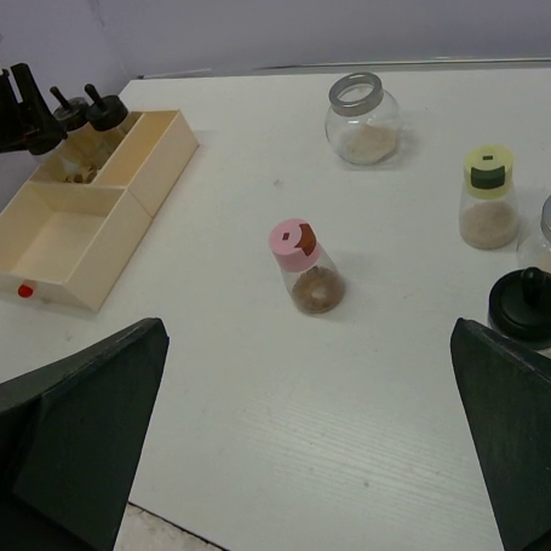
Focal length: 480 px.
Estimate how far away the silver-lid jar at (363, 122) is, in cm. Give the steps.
Real size ≈ 11.9 cm
Endpoints: (363, 73), (363, 165)
Size in the image = 165 - 73 = 92 px
Distance from the camera = focal length · real size / size in the image = 480 · 11.9 / 92 = 62.1 cm
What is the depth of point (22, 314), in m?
0.691
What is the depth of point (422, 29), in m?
0.745
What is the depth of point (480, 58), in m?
0.748
